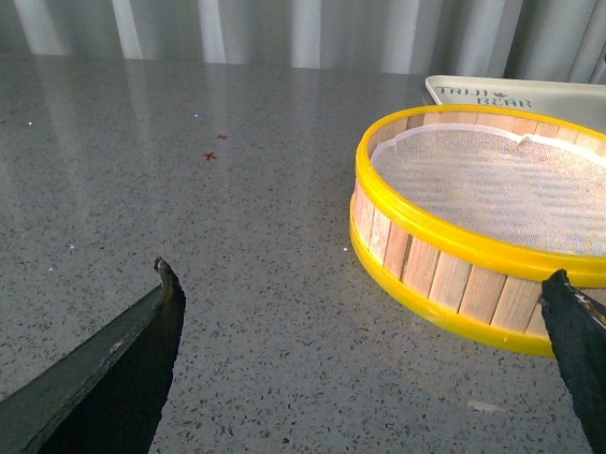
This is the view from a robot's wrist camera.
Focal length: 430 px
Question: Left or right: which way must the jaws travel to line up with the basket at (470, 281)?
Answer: Right.

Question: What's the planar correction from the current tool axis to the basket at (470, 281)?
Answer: Right: 7.1 centimetres and down: 8.1 centimetres.

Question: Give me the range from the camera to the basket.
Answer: About 22.8 centimetres.

